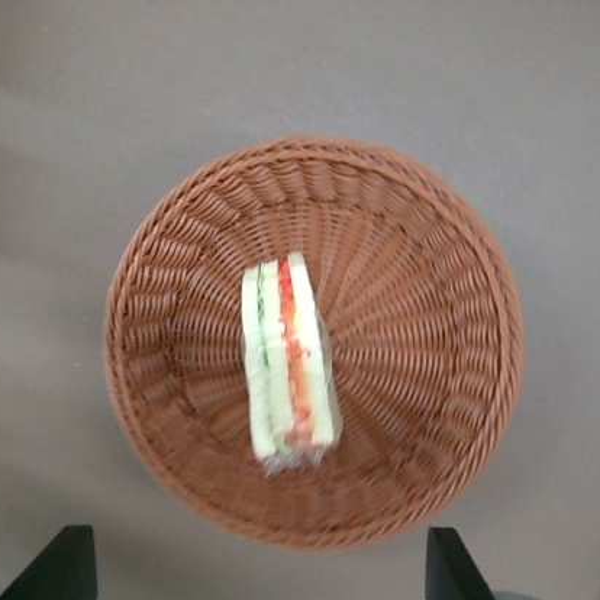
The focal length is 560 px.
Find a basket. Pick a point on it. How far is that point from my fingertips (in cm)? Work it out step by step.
Where the fingertips would meet: pixel (265, 535), depth: about 16.3 cm
Basket: pixel (413, 286), depth: about 42.4 cm
Forward = object depth - fingertip depth = 42.4 - 16.3 = 26.1 cm
Right of the fingertips: about 9.3 cm
Down from the fingertips: about -10.4 cm
Total distance = sqrt(forward^2 + right^2 + down^2) = sqrt(26.1^2 + 9.3^2 + (-10.4)^2) = 29.6 cm
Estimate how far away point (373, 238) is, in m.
0.42
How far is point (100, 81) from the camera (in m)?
0.42
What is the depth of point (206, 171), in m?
0.38
